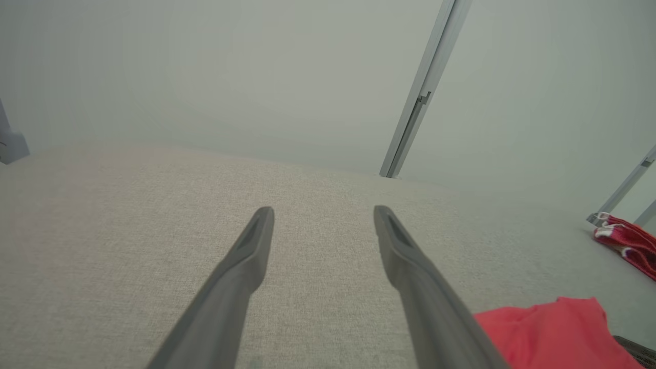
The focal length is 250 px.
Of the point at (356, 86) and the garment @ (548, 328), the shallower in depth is the garment @ (548, 328).
